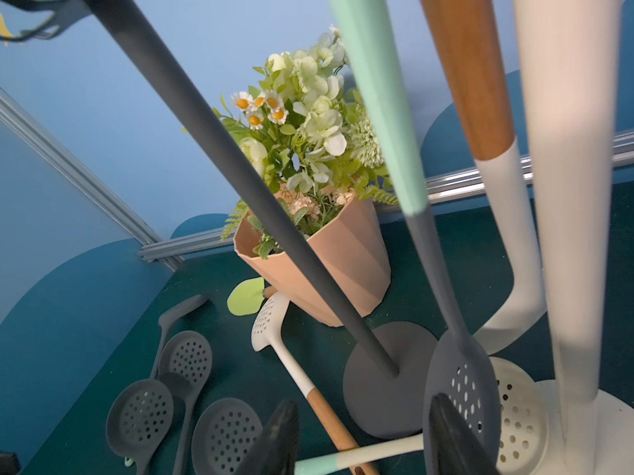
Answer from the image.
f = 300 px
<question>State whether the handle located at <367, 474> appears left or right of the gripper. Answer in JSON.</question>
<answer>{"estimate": "right"}</answer>
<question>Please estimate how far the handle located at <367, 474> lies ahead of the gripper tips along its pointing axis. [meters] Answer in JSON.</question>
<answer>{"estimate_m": 0.112}</answer>
